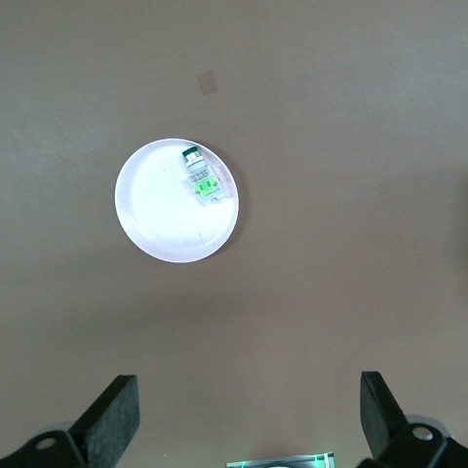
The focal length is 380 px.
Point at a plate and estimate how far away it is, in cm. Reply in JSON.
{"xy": [163, 216], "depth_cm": 57.9}
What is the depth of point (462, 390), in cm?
63.4
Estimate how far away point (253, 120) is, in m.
0.546
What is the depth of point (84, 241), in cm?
59.3
